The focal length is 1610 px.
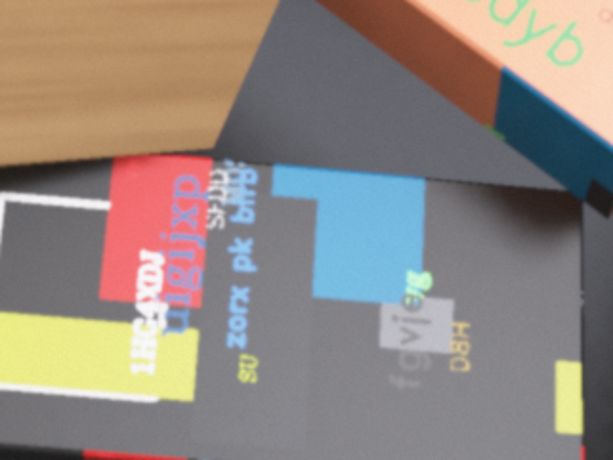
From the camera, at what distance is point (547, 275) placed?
11.92 inches

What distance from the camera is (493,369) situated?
0.296 m

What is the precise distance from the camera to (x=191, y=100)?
11.40 inches

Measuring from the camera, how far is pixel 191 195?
0.984ft

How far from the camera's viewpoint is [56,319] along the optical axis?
0.290 meters

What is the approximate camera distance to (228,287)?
29.5 cm

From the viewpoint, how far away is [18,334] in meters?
0.288

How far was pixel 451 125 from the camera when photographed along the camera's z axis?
19.17 inches
